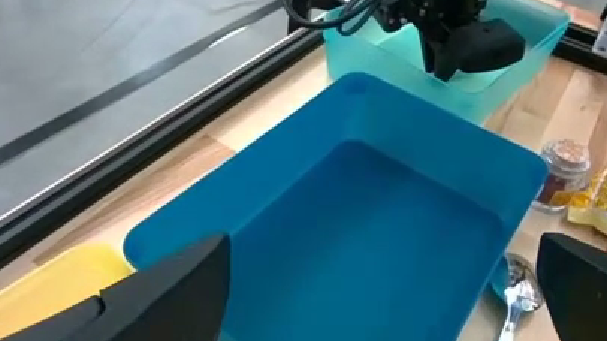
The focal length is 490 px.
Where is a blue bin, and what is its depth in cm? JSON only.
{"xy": [356, 252], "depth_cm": 37.0}
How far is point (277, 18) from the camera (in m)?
2.50
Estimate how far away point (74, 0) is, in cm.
243.8
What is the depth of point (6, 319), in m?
0.25
